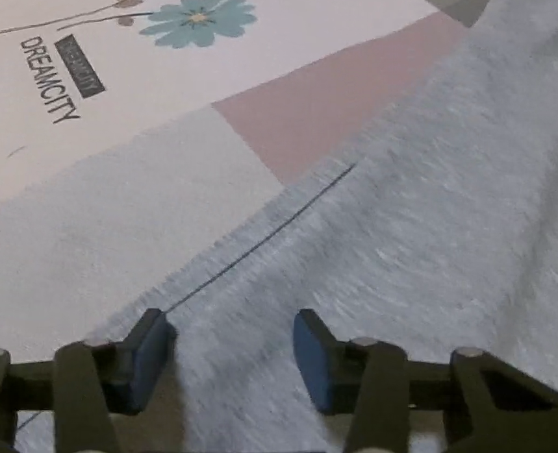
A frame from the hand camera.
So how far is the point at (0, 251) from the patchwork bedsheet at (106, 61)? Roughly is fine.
My estimate is 14 centimetres.

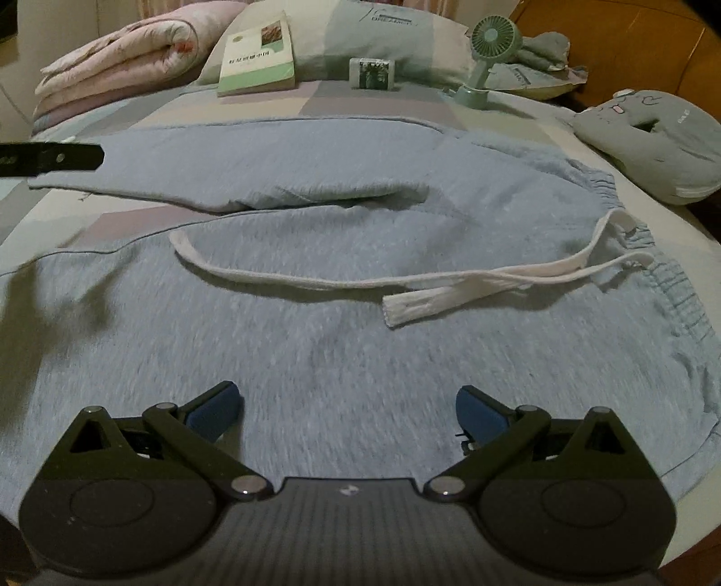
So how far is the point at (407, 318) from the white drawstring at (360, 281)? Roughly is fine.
My estimate is 3 centimetres.

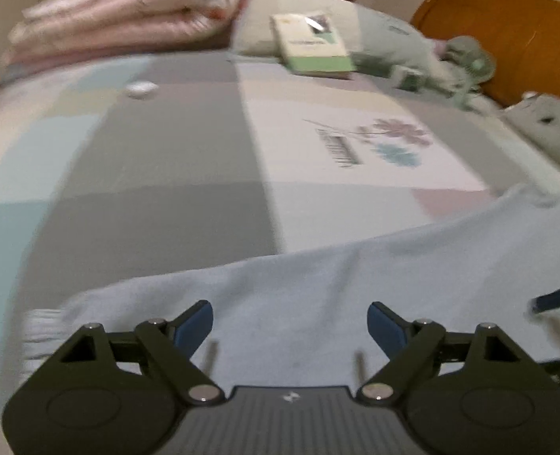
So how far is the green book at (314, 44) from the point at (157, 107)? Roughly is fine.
My estimate is 47 centimetres.

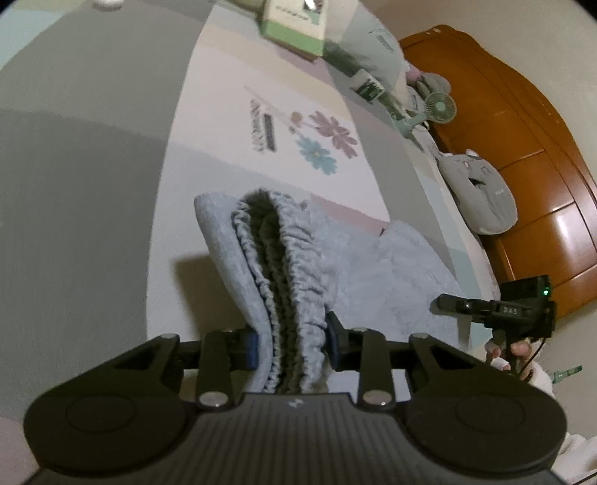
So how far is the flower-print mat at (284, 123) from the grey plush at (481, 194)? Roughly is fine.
My estimate is 83 centimetres.

